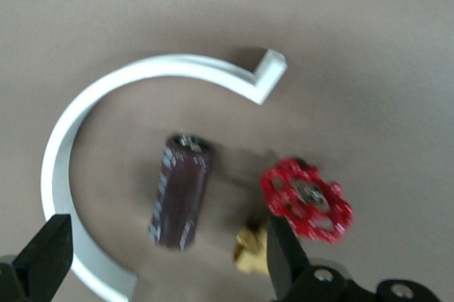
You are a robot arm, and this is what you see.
The side-to-side move that centers the gripper on the red-handled brass valve is six centimetres to the right.
Measured at the fingertips, my distance to the brown electrolytic capacitor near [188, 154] is five centimetres.
For the fingertips to be even with the red-handled brass valve, the arm must advance three centimetres.
